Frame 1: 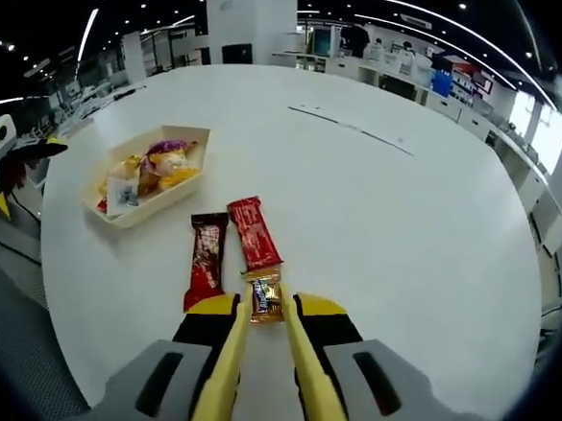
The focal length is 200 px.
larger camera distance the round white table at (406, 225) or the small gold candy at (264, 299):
The round white table
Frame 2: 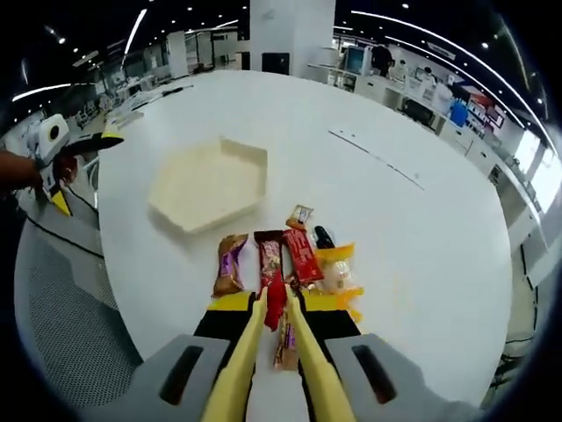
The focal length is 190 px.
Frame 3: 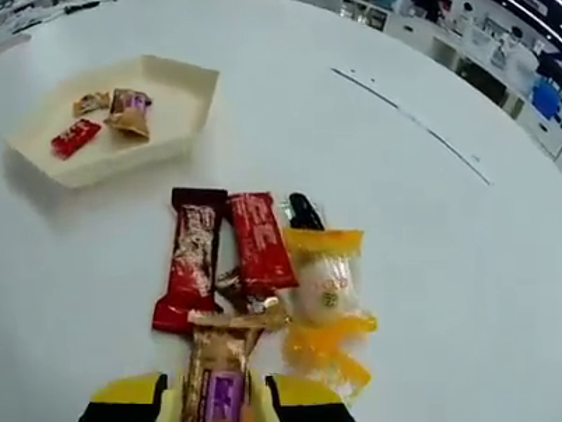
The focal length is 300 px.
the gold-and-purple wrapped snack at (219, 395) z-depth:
11.3 centimeters
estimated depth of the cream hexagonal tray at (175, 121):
25.4 centimeters
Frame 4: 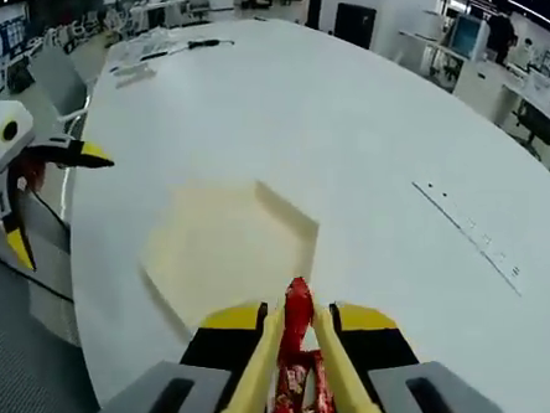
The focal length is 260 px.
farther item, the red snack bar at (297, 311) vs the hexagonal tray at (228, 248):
The hexagonal tray
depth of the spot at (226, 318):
9.2 centimeters
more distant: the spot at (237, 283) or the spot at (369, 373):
The spot at (237, 283)
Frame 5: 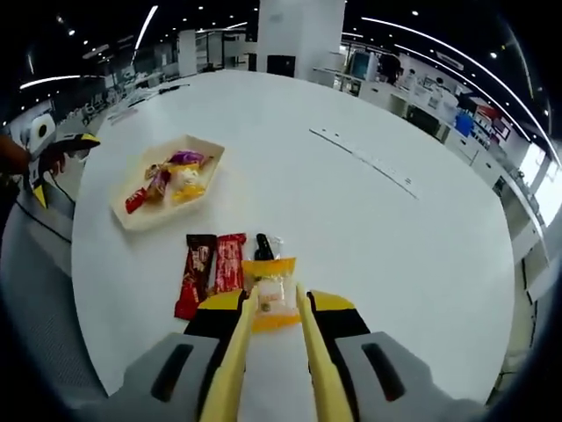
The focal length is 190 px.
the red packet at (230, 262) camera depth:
17.5 centimeters
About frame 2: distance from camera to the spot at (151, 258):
21.5 centimeters
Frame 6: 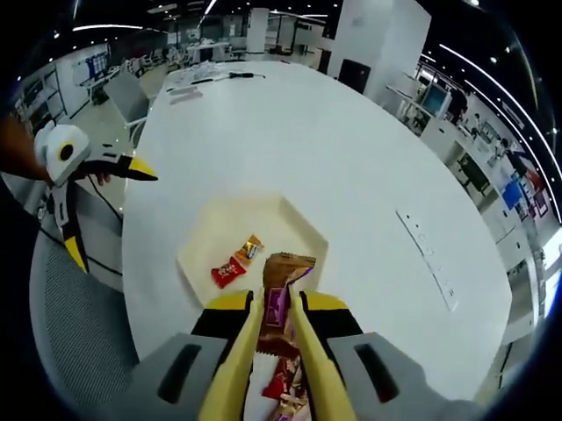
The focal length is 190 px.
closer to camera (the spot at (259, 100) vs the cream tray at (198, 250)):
The cream tray at (198, 250)
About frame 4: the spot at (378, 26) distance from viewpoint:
212.6 centimeters
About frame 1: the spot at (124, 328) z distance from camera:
11.6 centimeters
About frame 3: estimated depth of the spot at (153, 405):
6.5 centimeters
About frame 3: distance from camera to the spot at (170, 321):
13.8 centimeters
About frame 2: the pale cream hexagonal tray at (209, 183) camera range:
30.6 centimeters
